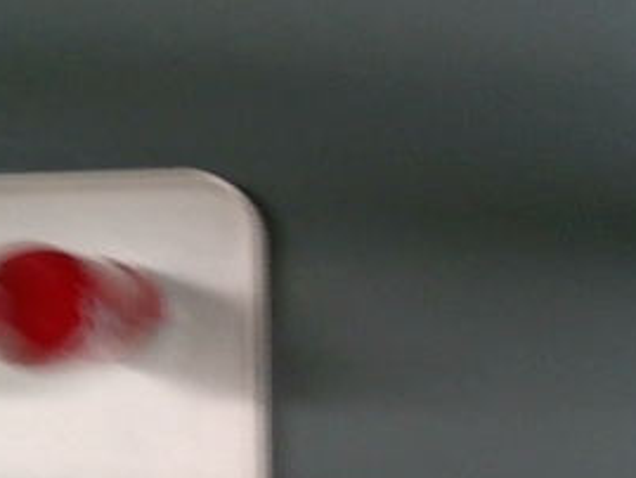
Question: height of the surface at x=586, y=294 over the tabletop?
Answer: 0mm.

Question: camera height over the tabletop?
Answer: 467mm.

